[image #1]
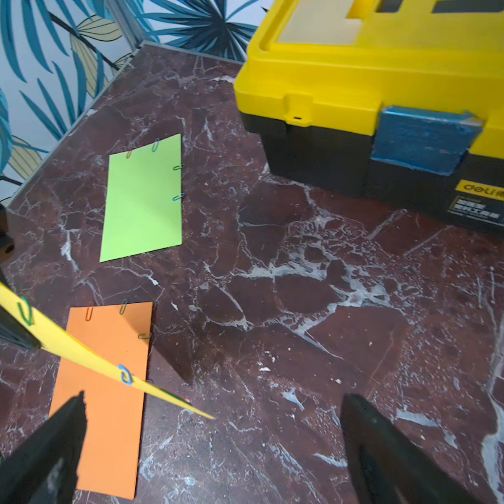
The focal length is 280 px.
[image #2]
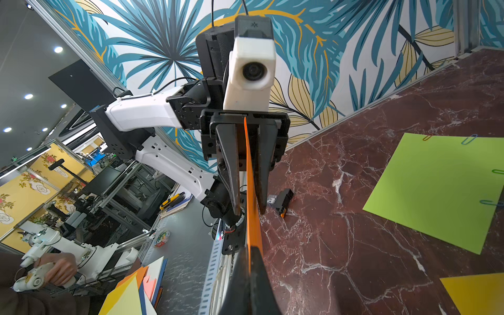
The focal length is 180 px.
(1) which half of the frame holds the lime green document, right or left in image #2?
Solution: right
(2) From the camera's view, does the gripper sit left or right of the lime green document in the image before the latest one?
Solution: right
